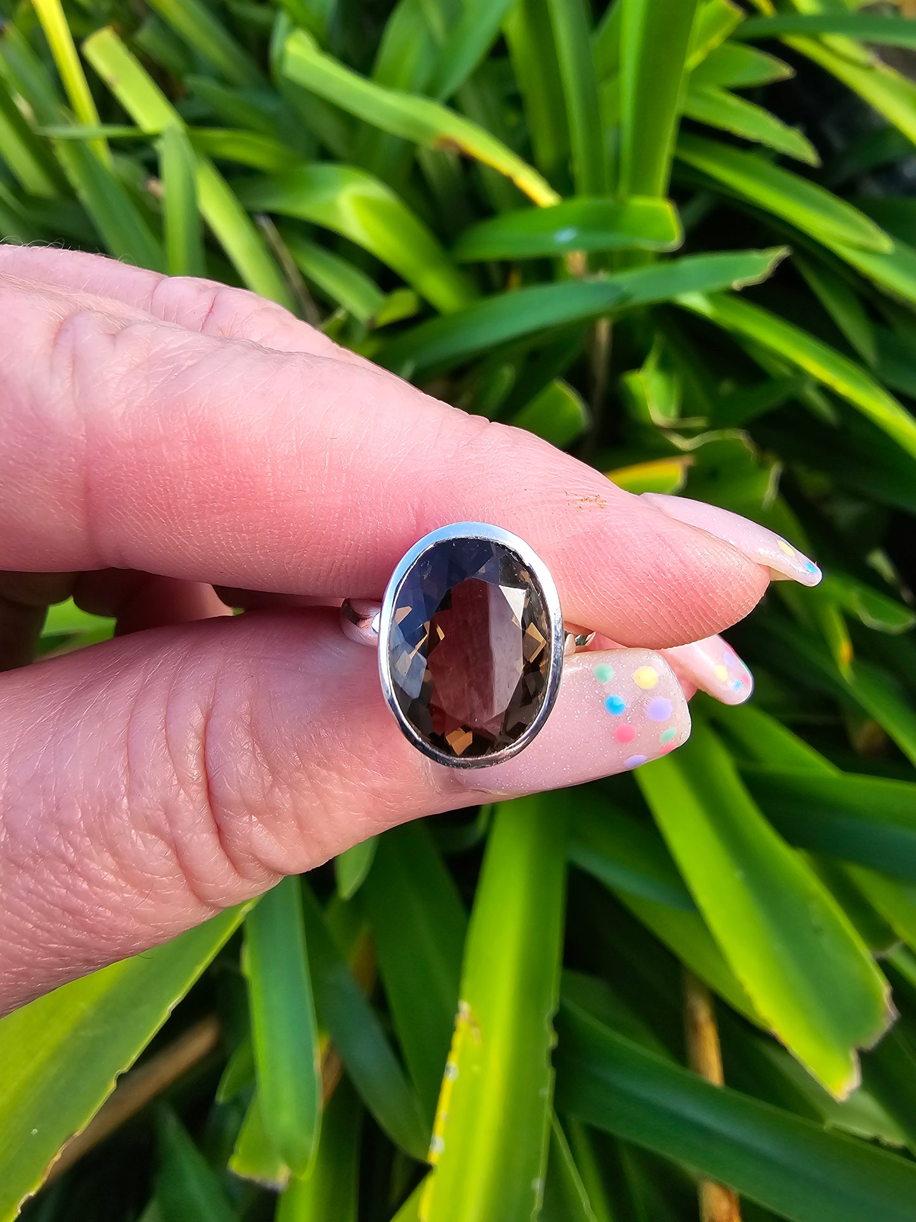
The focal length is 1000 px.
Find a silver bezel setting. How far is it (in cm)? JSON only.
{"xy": [552, 627], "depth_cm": 7.4}
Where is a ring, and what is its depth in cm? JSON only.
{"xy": [468, 644], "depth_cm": 7.5}
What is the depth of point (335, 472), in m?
0.082
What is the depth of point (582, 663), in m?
0.085
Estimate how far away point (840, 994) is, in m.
0.095
